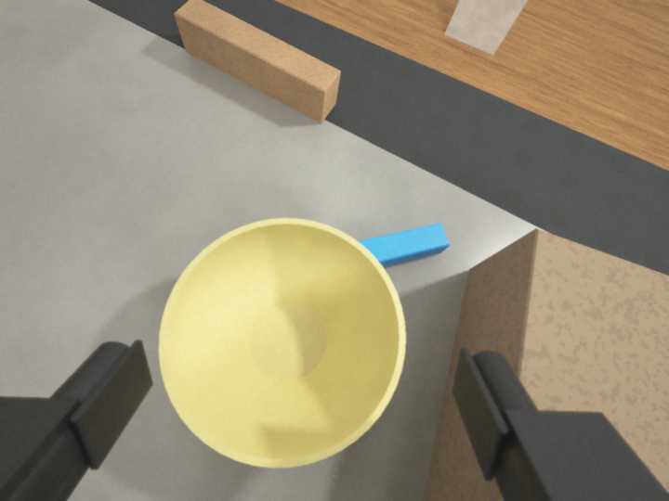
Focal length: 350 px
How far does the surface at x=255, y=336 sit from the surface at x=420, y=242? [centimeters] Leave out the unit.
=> 9.9
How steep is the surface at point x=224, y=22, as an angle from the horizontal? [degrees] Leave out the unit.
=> 0
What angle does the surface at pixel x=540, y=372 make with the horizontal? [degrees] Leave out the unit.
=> 0
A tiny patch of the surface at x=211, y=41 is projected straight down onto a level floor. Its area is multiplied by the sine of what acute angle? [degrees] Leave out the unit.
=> 0
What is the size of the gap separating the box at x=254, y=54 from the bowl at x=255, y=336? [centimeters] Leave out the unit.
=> 9.2
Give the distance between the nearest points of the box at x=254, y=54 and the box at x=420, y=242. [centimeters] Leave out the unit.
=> 8.8
